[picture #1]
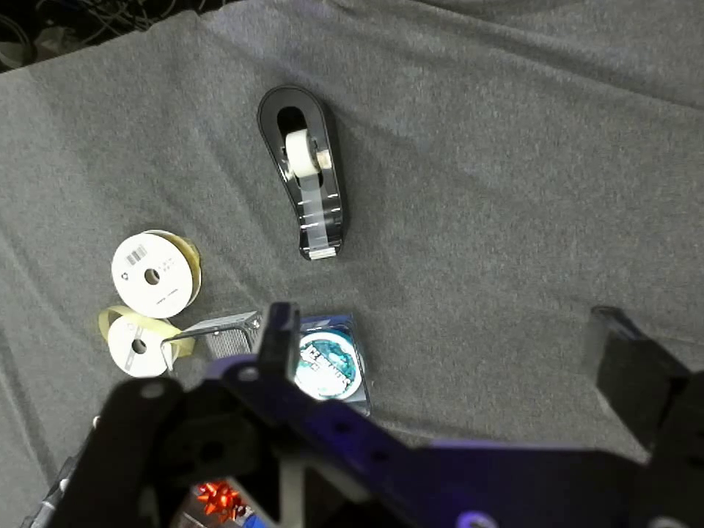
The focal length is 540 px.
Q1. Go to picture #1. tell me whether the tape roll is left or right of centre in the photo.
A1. left

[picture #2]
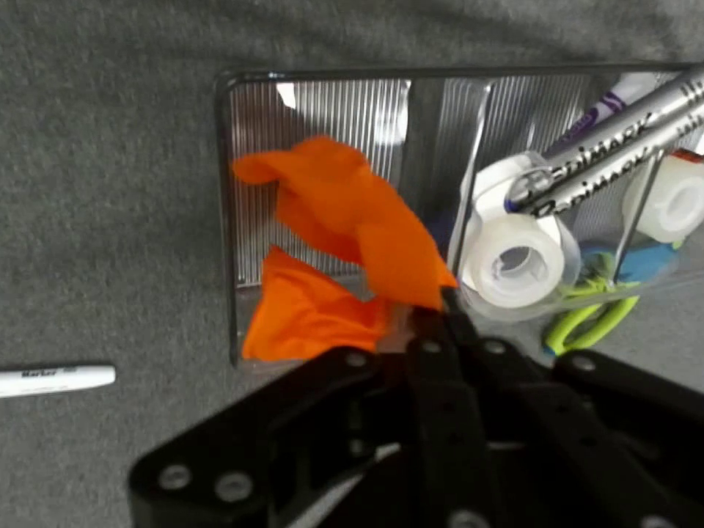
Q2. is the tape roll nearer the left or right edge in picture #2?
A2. right

